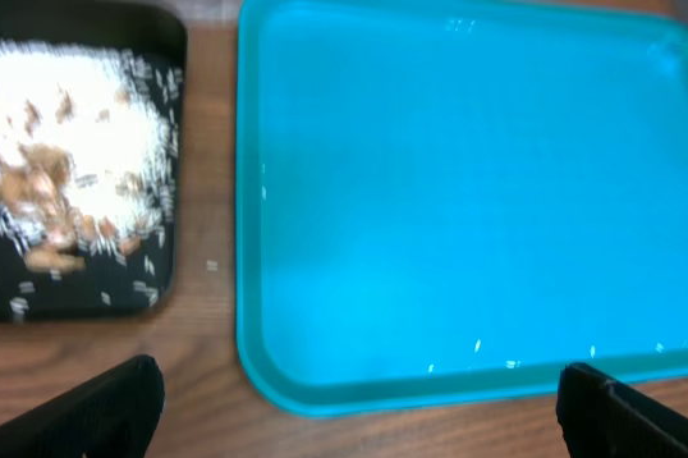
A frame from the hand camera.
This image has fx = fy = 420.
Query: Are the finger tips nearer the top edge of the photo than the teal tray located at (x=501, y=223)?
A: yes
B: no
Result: B
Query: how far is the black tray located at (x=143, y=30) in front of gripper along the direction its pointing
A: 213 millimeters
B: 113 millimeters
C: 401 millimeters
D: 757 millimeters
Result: A
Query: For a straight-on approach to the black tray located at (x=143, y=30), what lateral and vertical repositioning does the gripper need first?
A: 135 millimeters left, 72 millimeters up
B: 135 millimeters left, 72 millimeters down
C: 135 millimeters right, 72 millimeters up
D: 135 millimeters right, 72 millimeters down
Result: A
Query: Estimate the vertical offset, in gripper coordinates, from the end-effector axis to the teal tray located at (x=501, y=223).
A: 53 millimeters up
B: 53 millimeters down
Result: B
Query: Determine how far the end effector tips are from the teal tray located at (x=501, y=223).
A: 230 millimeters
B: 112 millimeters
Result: A
